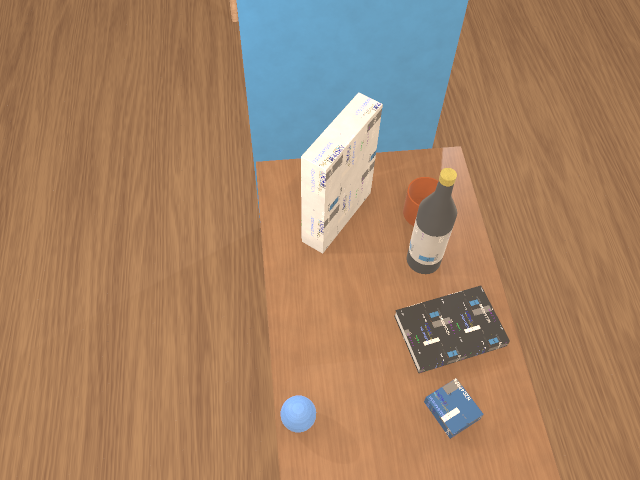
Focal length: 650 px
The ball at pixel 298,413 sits one hundred eighteen centimetres from the camera.
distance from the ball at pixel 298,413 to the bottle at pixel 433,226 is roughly forty-four centimetres
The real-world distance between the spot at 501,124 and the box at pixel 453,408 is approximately one hundred fifty-five centimetres.
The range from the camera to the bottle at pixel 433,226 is one hundred twenty-six centimetres.
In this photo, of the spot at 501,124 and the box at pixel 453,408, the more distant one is the spot at 501,124.
